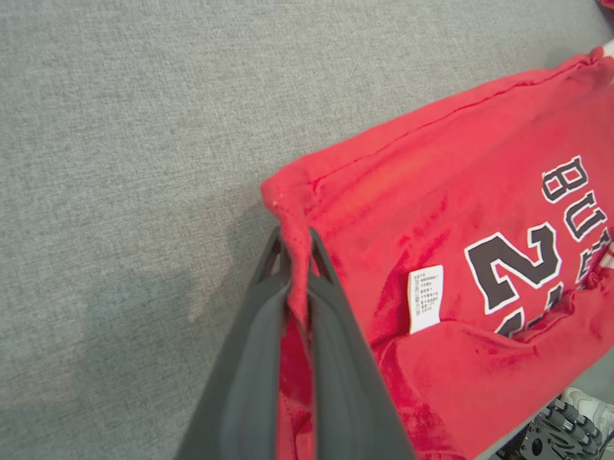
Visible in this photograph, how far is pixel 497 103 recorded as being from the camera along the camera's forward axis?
0.194 m

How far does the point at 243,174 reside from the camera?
0.142 meters

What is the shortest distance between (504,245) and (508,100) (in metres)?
0.090

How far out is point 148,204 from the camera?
12.4cm

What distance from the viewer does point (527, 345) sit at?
0.194 metres

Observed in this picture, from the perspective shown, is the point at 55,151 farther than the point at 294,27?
No

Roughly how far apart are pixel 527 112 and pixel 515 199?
0.058m

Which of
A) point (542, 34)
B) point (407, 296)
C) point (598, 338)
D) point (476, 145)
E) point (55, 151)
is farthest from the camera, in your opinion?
point (542, 34)

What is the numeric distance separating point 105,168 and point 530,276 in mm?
247

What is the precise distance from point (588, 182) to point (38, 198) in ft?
1.136

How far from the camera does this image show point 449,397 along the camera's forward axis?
0.538 ft

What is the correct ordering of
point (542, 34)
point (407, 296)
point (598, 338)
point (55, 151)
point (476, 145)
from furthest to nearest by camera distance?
point (542, 34), point (598, 338), point (476, 145), point (407, 296), point (55, 151)

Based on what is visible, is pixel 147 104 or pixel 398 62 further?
pixel 398 62

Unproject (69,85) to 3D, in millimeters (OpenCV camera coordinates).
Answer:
(-98, -60, 116)

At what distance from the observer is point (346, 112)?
0.169 m

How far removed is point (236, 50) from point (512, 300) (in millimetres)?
213

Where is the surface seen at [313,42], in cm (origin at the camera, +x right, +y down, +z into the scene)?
(0.3, -10.3, 16.7)

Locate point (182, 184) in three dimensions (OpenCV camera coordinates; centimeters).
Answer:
(-5.4, -2.0, 13.1)

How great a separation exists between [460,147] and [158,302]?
17.2 centimetres

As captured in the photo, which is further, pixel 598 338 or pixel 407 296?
pixel 598 338

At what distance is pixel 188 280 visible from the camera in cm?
12.8

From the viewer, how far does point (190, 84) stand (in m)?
0.137

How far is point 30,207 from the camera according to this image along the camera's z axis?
10.7 centimetres
